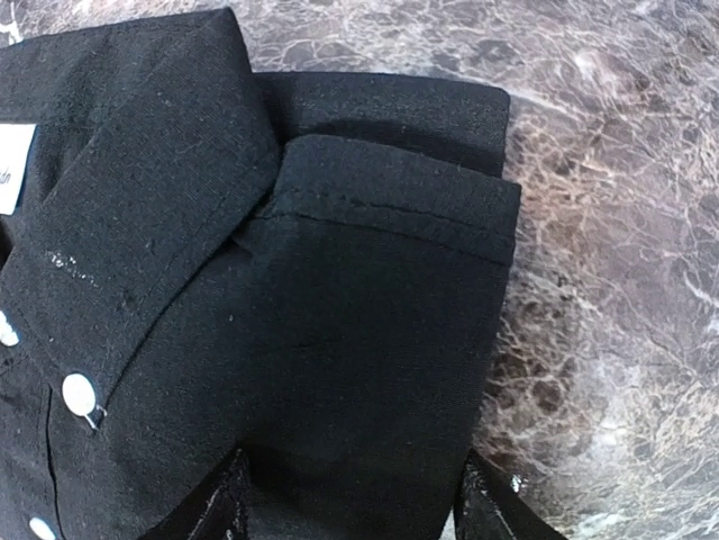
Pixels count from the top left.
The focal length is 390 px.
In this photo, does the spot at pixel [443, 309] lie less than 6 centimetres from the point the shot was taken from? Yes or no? no
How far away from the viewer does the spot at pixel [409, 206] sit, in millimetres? 82
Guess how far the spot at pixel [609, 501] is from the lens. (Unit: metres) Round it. 0.09
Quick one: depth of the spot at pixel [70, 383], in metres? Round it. 0.09
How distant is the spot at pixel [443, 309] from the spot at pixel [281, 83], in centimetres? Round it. 7
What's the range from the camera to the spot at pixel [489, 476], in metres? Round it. 0.07
